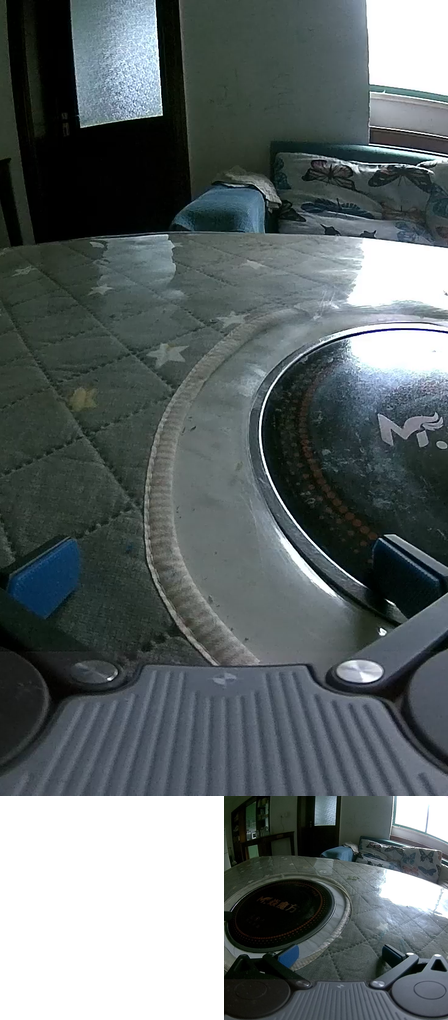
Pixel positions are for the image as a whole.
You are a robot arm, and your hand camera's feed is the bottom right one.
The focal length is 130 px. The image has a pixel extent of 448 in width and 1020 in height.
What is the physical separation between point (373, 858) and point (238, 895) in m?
1.526

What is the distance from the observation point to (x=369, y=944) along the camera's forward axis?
0.157 metres

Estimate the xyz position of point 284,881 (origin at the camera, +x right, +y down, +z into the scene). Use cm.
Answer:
(-13.8, -7.3, 32.3)

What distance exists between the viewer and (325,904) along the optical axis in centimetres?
24.1

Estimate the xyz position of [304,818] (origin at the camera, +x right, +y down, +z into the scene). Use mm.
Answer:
(-625, -1737, 1999)

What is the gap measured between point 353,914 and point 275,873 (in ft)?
0.993

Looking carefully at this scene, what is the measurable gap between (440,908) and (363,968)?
0.263 m

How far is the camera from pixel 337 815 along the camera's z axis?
1652mm

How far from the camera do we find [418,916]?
0.210m

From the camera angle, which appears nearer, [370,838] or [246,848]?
[370,838]

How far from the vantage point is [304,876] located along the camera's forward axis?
344 mm

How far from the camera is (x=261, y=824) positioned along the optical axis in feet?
7.848

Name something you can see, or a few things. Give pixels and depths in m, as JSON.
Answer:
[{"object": "quilted table cover", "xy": [383, 927], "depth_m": 0.185}, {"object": "built-in black cooktop", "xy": [281, 913], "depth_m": 0.215}]

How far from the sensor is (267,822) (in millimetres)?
2468

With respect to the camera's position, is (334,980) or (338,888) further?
(338,888)

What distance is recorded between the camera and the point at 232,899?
0.258 metres

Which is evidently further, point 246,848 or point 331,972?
point 246,848

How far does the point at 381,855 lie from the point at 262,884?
1.516m
